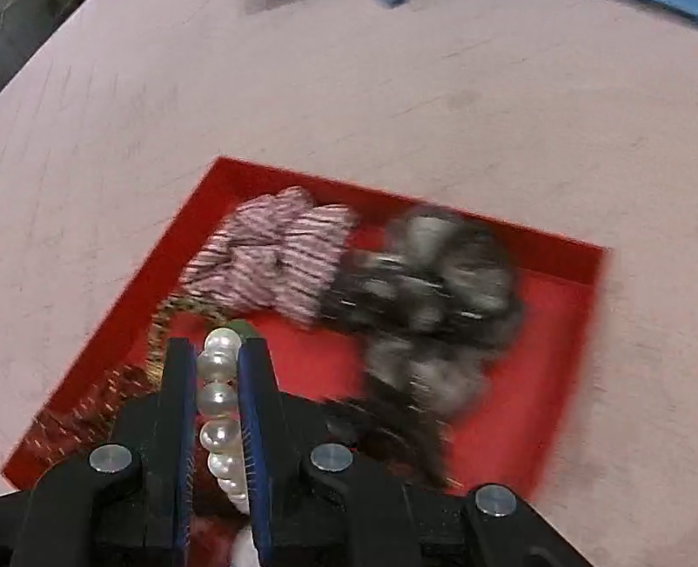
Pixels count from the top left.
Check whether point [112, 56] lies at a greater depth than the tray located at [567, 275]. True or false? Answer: true
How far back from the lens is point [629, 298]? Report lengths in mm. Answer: approx. 254 millimetres
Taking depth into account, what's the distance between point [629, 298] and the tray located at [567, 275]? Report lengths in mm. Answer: approx. 39 millimetres
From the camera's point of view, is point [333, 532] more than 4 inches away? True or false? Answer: false
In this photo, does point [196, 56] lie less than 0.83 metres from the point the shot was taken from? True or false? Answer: true
